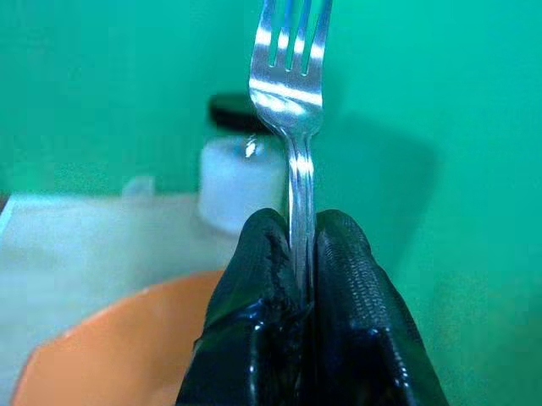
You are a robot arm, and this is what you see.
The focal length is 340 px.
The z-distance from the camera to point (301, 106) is five inches.
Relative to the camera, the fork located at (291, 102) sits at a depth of five inches.
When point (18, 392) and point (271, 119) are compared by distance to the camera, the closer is point (271, 119).
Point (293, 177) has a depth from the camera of four inches.
